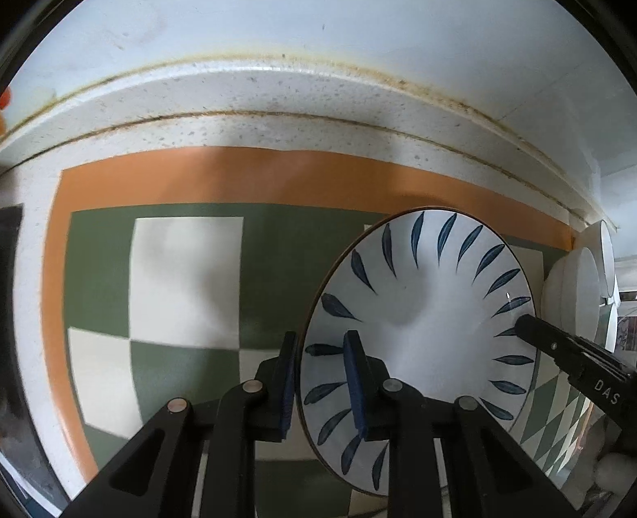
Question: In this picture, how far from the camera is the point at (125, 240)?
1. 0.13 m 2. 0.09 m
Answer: 1

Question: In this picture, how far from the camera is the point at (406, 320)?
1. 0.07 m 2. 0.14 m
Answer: 2

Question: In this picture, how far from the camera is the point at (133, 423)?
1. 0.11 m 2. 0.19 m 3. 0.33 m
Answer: 1

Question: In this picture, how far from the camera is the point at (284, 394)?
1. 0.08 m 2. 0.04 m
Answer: 1

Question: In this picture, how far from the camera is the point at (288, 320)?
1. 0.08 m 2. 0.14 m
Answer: 2

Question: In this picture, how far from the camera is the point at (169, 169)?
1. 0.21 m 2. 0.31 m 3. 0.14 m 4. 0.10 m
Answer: 3

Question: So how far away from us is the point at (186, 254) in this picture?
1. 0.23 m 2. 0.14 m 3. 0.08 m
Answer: 2

